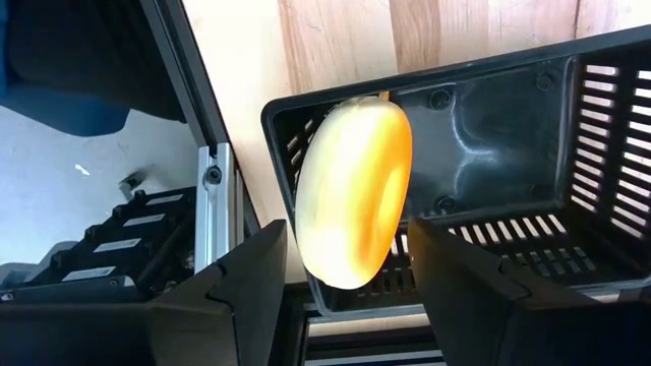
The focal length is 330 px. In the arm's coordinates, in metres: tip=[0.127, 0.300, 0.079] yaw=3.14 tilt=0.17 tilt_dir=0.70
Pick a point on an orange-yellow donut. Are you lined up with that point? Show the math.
Orange-yellow donut: pixel (356, 188)
Going straight down, the gripper lands at: (357, 207)
Gap right in the picture ≈ 0.000 m
Gap up in the picture ≈ 0.007 m
Picture right, in the arm's axes = (cos(yaw), sin(yaw)) = (cos(3.14), sin(3.14)) = (-1.000, 0.002)
Picture up, in the arm's axes = (-sin(yaw), cos(yaw)) = (-0.002, -1.000)
Move = gap right × picture right + gap up × picture up = 0.000 × (-1.000, 0.002) + 0.007 × (-0.002, -1.000) = (0.000, -0.007) m
Target = tip + move = (0.127, 0.300) + (0.000, -0.007) = (0.127, 0.293) m
Distance to move = √(0.000² + (-0.007)²) = 0.007 m
Lined up (within 0.02 m)? 0.007 < 0.02, so yes
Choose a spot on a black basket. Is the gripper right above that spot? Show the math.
Black basket: pixel (508, 153)
Going straight down, the gripper lands at: (357, 207)
Gap right in the picture ≈ 0.082 m
Gap up in the picture ≈ -0.003 m
Picture right, in the arm's axes = (cos(yaw), sin(yaw)) = (cos(3.14), sin(3.14)) = (-1.000, 0.002)
Picture up, in the arm's axes = (-sin(yaw), cos(yaw)) = (-0.002, -1.000)
Move = gap right × picture right + gap up × picture up = 0.082 × (-1.000, 0.002) + (-0.003) × (-0.002, -1.000) = (-0.082, 0.003) m
Target = tip + move = (0.127, 0.300) + (-0.082, 0.003) = (0.045, 0.303) m
Distance to move = √((-0.082)² + 0.003²) = 0.082 m
Lined up (within 0.02 m)? 0.082 ≥ 0.02, so no
